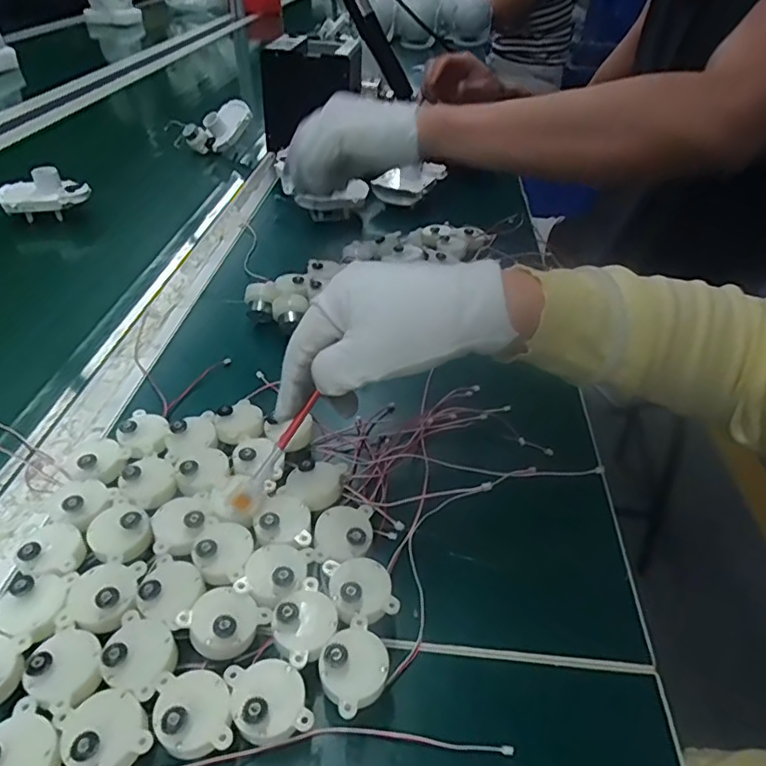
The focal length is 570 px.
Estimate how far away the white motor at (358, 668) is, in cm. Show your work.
Endpoints: (323, 692), (384, 643)
True size: about 3.7 cm
Size in pixels = sqrt((384 - 323)^2 + (692 - 643)^2) = 78 px
Depth = focal length * true size / size in pixels = 570 * 3.7 / 78 = 27.0 cm
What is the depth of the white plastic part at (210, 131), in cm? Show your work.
Endpoints: (173, 144), (252, 117)
True size: about 12.8 cm
Size in pixels = sqrt((252 - 173)^2 + (144 - 117)^2) = 83 px
Depth = focal length * true size / size in pixels = 570 * 12.8 / 83 = 87.9 cm
